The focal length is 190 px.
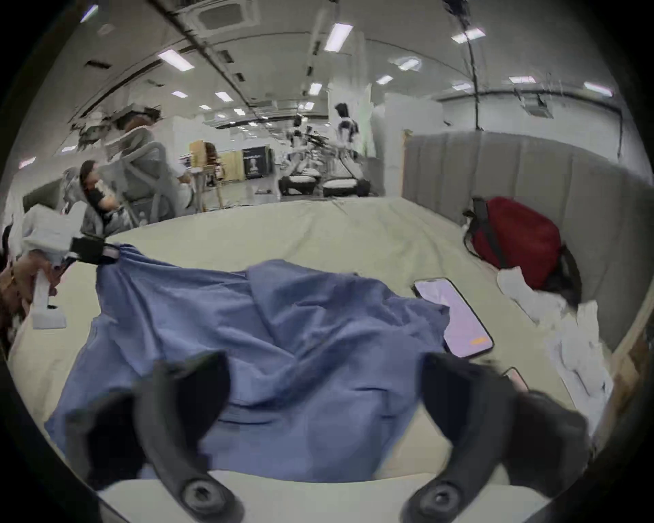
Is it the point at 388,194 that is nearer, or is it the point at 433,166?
the point at 433,166

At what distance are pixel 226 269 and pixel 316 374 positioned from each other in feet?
0.972

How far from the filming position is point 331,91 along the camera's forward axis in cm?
401.1

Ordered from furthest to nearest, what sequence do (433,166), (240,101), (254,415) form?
(240,101), (433,166), (254,415)

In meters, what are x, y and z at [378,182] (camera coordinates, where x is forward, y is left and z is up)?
(2.940, -0.837, 1.298)

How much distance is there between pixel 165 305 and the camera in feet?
0.727

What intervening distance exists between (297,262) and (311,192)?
10.851 ft

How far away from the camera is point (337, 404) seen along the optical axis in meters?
0.145

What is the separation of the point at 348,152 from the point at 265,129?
4.930m

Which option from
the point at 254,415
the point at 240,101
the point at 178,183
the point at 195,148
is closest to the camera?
the point at 254,415

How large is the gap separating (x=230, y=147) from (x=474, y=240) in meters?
7.601

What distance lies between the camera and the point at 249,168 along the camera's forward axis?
19.612ft

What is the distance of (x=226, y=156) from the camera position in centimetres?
551.6

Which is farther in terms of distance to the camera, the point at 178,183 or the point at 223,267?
the point at 178,183

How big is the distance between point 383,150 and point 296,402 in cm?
315.4

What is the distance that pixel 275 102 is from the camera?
523.3 cm

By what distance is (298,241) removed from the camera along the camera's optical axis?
1.573 ft

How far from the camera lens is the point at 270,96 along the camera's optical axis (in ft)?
16.629

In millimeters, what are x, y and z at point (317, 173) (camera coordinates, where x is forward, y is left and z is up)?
(3735, 203, 1823)

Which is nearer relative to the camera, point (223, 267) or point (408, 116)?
point (223, 267)

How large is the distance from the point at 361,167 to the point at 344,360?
332.6cm

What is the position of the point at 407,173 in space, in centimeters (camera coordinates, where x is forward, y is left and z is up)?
(84.3, -39.9, 43.9)

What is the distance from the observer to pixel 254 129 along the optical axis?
5.468 meters
